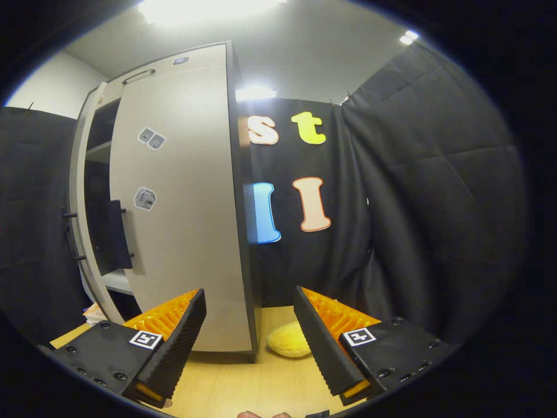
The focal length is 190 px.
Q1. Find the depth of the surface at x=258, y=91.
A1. approximately 113 centimeters

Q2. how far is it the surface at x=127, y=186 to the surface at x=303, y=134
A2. approximately 102 centimeters

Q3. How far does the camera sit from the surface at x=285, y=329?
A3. approximately 47 centimeters

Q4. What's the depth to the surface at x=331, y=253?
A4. approximately 101 centimeters

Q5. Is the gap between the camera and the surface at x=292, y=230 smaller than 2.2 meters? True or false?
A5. true

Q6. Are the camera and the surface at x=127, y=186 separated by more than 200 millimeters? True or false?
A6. true

